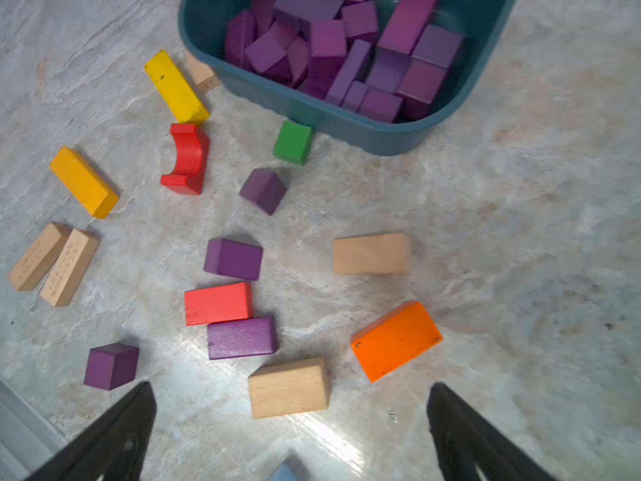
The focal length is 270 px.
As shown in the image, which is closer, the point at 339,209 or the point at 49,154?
the point at 339,209

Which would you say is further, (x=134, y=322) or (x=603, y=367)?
(x=134, y=322)

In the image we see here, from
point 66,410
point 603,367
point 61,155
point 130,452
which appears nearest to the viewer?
point 130,452

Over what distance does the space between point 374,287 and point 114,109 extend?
13.85 inches

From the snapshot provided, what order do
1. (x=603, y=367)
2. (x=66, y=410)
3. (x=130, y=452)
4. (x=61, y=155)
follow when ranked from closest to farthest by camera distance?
(x=130, y=452)
(x=603, y=367)
(x=66, y=410)
(x=61, y=155)

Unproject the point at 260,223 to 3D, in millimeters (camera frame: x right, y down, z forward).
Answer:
(-61, -16, 267)

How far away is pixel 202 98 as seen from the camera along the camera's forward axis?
0.294 metres

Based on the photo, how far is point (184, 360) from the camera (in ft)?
0.836

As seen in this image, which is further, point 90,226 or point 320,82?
point 90,226

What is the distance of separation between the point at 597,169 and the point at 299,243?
0.822ft

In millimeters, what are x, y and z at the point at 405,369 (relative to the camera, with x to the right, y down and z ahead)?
(70, 101, 237)

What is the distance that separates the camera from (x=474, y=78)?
0.194 m

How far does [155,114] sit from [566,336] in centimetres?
43.7

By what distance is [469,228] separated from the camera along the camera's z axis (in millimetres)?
246

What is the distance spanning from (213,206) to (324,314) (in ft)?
0.496

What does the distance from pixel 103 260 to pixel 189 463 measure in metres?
0.209

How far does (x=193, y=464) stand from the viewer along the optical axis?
24.1 cm

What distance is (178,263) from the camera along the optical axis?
0.270 metres

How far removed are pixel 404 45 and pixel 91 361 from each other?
0.386 m

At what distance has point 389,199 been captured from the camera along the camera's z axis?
0.257 m

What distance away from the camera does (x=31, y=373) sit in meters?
0.267

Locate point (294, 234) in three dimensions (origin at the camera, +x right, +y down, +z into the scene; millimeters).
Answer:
(-26, -6, 262)

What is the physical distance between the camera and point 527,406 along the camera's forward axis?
22.5cm
